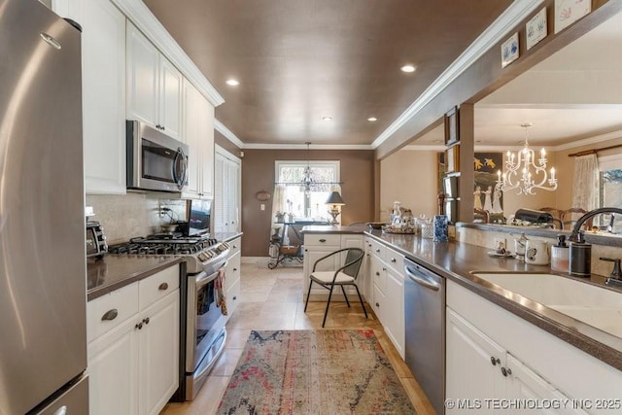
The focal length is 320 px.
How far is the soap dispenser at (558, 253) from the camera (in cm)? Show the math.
Edges: (560, 234), (560, 272)
True size ~ 18.3 cm
Apparent size = 272 - 234 = 38 px
Depth = focal length * true size / apparent size = 320 * 18.3 / 38 = 154.1 cm
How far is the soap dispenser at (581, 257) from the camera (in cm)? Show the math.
Edges: (580, 231), (580, 277)
True size ~ 19.6 cm
Apparent size = 277 - 231 = 46 px
Depth = focal length * true size / apparent size = 320 * 19.6 / 46 = 136.3 cm
